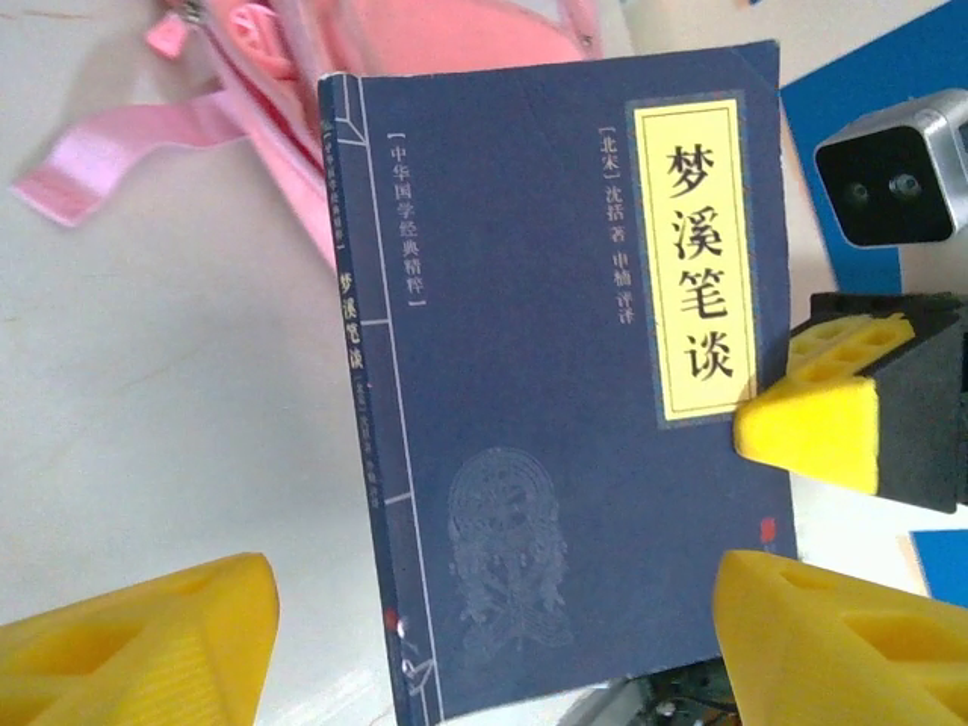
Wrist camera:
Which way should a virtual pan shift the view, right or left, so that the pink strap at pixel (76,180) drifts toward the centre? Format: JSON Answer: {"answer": "left"}
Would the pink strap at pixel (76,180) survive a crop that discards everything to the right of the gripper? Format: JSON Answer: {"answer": "yes"}
